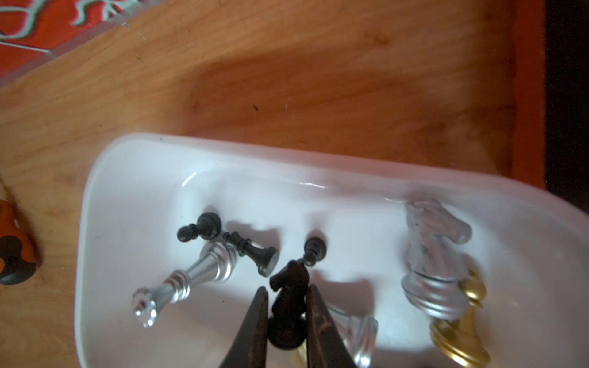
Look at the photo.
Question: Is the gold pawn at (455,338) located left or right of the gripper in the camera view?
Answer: Right

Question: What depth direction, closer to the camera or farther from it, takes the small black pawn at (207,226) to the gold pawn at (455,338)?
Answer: Closer

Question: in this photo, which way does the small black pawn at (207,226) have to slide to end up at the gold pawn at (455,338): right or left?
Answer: Right

